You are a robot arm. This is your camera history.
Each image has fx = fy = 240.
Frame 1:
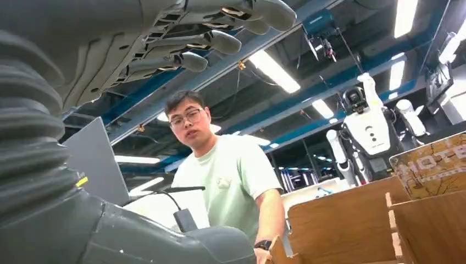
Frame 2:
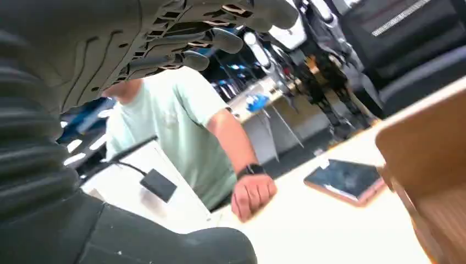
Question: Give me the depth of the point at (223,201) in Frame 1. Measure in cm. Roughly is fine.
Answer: The point at (223,201) in Frame 1 appears at a camera distance of 95 cm.

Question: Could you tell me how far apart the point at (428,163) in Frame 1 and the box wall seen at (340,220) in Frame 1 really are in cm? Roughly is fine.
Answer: As the crow flies, the point at (428,163) in Frame 1 to the box wall seen at (340,220) in Frame 1 is 9 cm.

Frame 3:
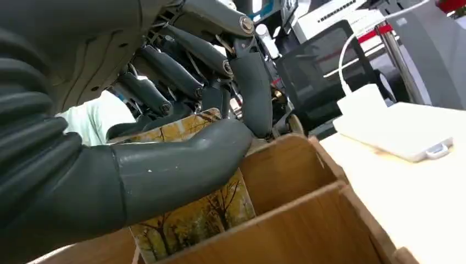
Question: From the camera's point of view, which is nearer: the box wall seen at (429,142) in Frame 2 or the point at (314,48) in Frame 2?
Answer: Between the box wall seen at (429,142) in Frame 2 and the point at (314,48) in Frame 2, the lens is nearest to the box wall seen at (429,142) in Frame 2.

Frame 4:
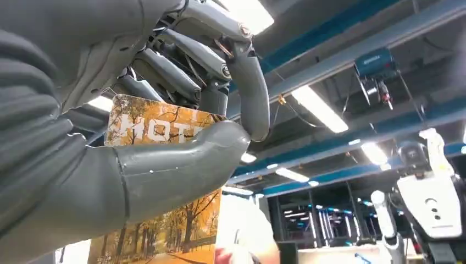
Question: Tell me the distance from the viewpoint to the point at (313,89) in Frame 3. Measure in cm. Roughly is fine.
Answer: The point at (313,89) in Frame 3 is at a depth of 125 cm.

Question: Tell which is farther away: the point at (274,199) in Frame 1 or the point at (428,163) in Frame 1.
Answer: Checking the point at (274,199) in Frame 1 against the point at (428,163) in Frame 1, the farther from the camera turns out to be the point at (274,199) in Frame 1.

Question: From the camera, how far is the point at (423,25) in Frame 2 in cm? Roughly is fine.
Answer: As far as I can tell, the point at (423,25) in Frame 2 is 104 cm from the camera.

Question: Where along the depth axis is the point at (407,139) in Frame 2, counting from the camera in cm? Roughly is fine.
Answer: The camera's distance to the point at (407,139) in Frame 2 comes out to 16 cm.

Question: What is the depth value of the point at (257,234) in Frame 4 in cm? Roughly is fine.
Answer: Along the camera's viewing axis, the point at (257,234) in Frame 4 is 69 cm out.

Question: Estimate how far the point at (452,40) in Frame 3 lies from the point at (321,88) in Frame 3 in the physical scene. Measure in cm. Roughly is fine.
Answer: The direct distance between the point at (321,88) in Frame 3 and the point at (452,40) in Frame 3 works out to 52 cm.

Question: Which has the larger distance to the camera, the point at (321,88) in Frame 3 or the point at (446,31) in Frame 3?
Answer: Looking at the point at (321,88) in Frame 3 and the point at (446,31) in Frame 3, the one further back is the point at (321,88) in Frame 3.

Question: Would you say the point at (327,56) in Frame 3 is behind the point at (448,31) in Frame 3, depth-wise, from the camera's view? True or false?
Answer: True.

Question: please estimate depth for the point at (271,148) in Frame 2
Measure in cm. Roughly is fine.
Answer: The point at (271,148) in Frame 2 sits 267 cm from the camera.

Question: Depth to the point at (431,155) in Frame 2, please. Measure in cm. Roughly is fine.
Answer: The point at (431,155) in Frame 2 has a depth from the camera of 16 cm.

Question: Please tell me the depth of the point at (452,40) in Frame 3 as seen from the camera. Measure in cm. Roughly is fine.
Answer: The estimated depth of the point at (452,40) in Frame 3 from the camera is 86 cm.

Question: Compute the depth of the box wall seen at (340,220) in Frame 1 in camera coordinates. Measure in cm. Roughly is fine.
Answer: Relative to the camera, the box wall seen at (340,220) in Frame 1 sits at a depth of 21 cm.

